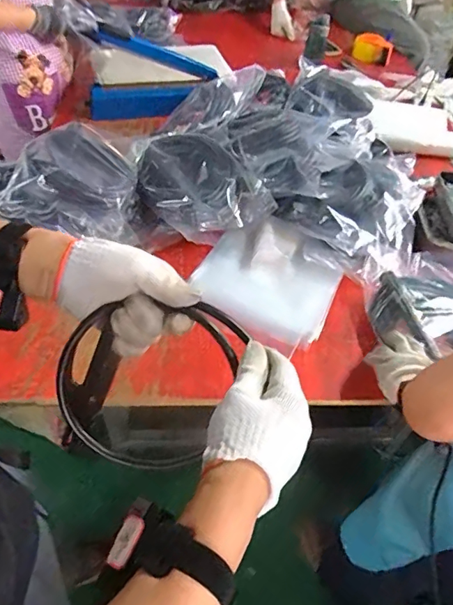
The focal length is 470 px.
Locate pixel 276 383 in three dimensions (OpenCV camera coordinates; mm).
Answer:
(44, 72, 417)

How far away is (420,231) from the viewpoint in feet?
3.44

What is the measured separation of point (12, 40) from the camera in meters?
1.21

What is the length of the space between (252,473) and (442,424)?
0.25m

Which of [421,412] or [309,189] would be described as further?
[309,189]

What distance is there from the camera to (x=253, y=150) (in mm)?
1055

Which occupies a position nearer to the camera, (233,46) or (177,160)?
(177,160)

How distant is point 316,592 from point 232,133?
1.34 m

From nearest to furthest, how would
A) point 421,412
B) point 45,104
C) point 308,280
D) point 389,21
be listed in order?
point 421,412
point 308,280
point 45,104
point 389,21

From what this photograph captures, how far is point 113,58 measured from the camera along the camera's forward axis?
1.41 m

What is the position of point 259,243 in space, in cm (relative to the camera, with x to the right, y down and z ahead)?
(7.2, -12.8, 103.1)

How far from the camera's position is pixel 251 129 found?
1115 millimetres

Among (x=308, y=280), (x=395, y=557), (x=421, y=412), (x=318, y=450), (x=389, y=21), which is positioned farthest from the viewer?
(x=389, y=21)

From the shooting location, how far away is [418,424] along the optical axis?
1.766ft

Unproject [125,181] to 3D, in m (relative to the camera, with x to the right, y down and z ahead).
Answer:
(-0.206, -0.247, 0.973)

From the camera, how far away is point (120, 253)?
43.4 centimetres

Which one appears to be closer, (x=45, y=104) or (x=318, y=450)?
(x=45, y=104)

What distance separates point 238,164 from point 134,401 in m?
0.57

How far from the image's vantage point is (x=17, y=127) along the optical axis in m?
1.34

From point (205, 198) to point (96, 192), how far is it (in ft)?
0.73

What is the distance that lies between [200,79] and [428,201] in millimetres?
727

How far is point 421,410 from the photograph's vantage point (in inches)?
20.65

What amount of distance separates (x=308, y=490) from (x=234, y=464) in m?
1.30
